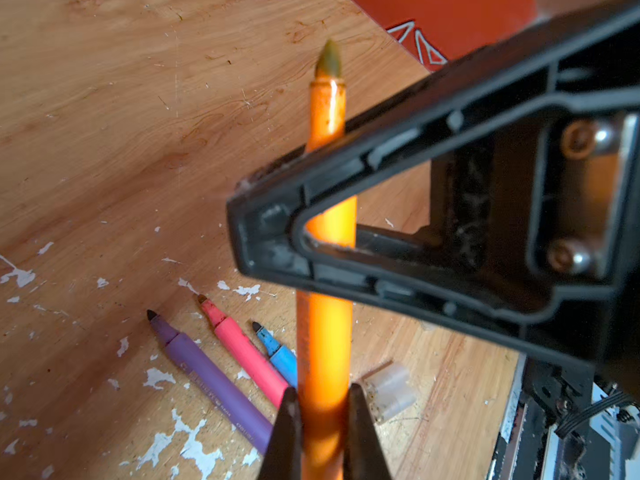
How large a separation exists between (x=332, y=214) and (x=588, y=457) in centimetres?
38.5

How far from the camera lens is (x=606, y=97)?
4.9 centimetres

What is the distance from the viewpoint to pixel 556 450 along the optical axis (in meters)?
0.279

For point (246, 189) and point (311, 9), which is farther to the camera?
point (311, 9)

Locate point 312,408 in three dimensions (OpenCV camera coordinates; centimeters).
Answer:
(-0.2, 4.4, 8.4)

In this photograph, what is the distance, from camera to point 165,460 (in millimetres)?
183

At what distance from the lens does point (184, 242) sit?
23.7 centimetres

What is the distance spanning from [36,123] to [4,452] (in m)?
0.214

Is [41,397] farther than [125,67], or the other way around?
[125,67]

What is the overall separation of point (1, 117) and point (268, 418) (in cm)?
29.3

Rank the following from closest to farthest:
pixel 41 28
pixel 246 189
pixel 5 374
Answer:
pixel 246 189, pixel 5 374, pixel 41 28

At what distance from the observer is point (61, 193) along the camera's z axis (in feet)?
0.722

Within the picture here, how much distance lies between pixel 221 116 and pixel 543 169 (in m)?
0.299

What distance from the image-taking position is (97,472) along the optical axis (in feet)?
0.561

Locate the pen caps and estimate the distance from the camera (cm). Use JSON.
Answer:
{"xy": [387, 387], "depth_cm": 23.7}

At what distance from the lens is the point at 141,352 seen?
19.9 centimetres

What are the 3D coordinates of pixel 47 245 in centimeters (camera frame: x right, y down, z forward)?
(-18.8, 0.3, 20.5)

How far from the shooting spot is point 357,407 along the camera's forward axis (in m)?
0.082
